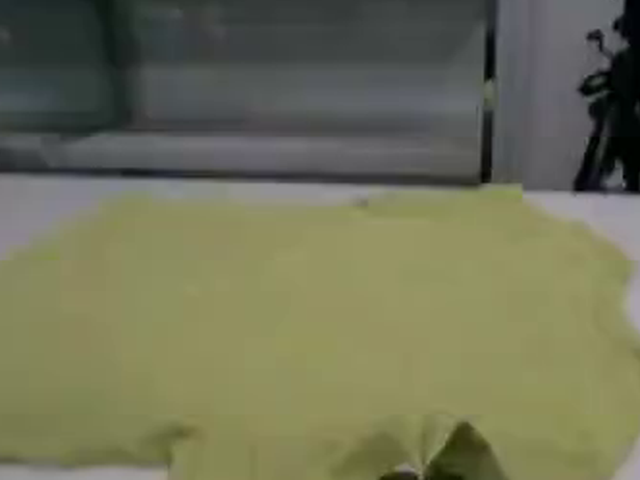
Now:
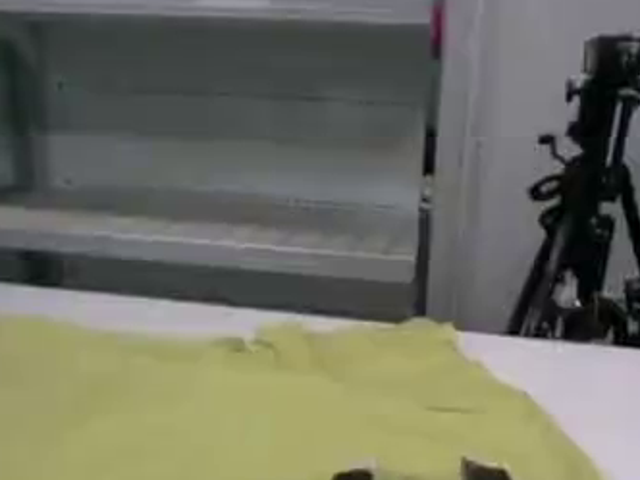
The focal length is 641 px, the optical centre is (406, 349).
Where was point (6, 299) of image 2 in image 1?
[179, 190]
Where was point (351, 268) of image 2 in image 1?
[424, 165]
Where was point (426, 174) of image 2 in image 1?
[488, 79]
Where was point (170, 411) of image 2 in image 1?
[330, 243]
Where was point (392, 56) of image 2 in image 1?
out of view
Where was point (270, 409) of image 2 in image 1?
[397, 239]
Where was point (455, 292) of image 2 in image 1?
hidden
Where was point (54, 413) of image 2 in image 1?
[255, 247]
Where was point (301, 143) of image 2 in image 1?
[367, 58]
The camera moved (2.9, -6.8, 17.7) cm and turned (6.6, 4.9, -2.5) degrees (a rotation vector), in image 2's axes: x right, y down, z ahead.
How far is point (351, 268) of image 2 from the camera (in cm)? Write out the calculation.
Same point in image 1: (424, 165)
Lens distortion: small
Corrected for the turn = (424, 165) rotated by (-6.6, -4.9, 2.5) degrees = (376, 242)
Shift in y = 242 - 268 = -26 px
Pixels from centre = 242 - 349 = -107 px
Depth = (focal length * move down - pixels from centre * move ahead) / shift = (641 * (-6.8) - (-107) * 17.7) / (-26) = (-4358.8 - (-1893.9)) / (-26) = -2464.9 / (-26) = 94.8 cm
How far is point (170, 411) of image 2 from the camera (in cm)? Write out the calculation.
Same point in image 1: (330, 243)
Lens distortion: small
Corrected for the turn = (330, 243) rotated by (-6.6, -4.9, 2.5) degrees = (278, 312)
Shift in x = 278 - 170 = 108 px
Pixels from centre = 278 - 406 = -128 px
Depth = (focal length * move right - pixels from centre * move ahead) / shift = (641 * 2.9 - (-128) * 17.7) / 108 = (1858.9 - (-2265.6)) / 108 = 4124.5 / 108 = 38.2 cm
